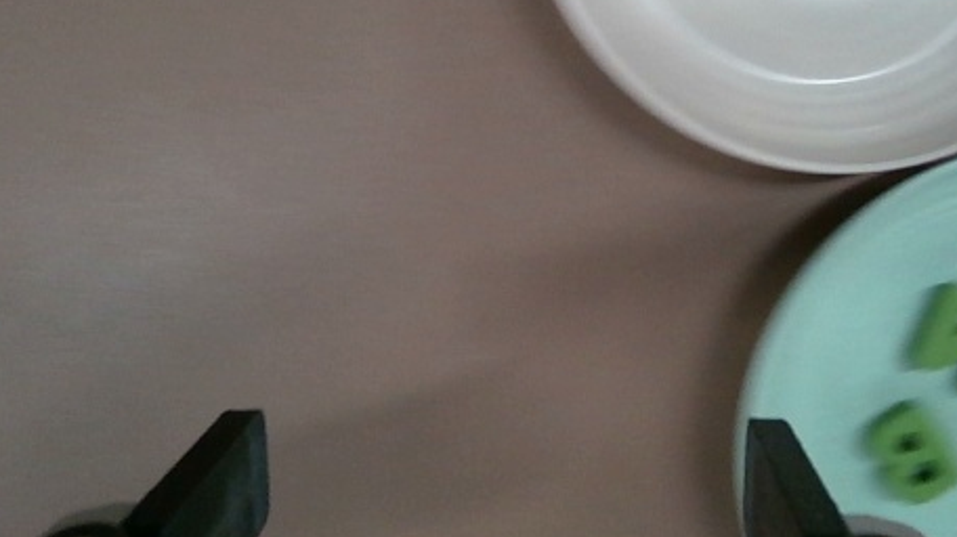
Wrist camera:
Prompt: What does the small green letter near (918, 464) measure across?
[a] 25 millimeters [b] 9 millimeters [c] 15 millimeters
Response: a

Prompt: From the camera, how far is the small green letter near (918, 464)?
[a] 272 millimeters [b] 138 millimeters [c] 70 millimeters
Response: a

